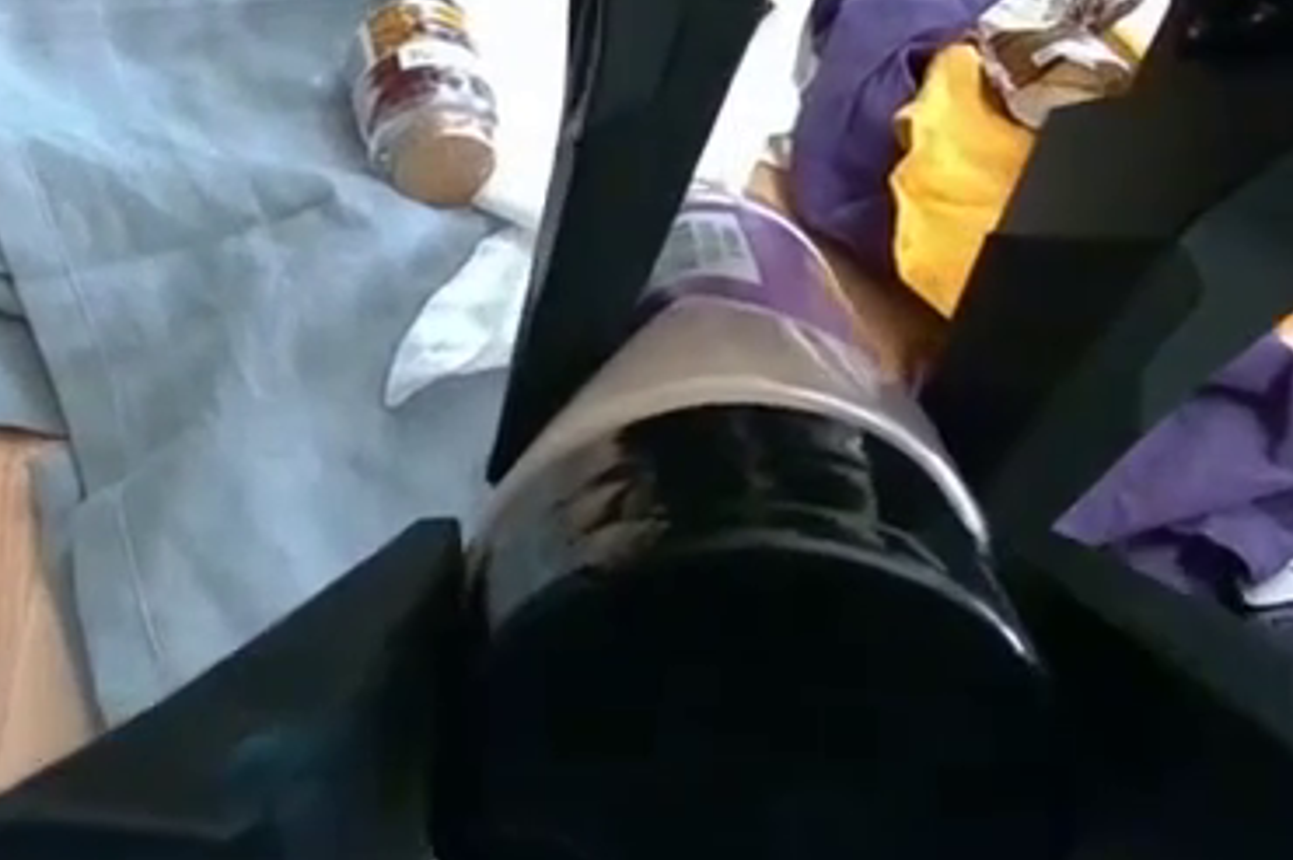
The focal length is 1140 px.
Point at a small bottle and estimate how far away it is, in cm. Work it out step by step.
Pixel: (428, 110)
Endpoints: (386, 1), (460, 205)
Apparent size = √((460 − 386)² + (205 − 1)²) = 217 px
Real size ≈ 6.6 cm
Distance = focal length × real size ÷ apparent size = 1140 × 6.6 ÷ 217 = 34.7 cm
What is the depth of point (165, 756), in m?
0.063
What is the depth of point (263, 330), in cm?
28.4
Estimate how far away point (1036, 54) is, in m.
0.451
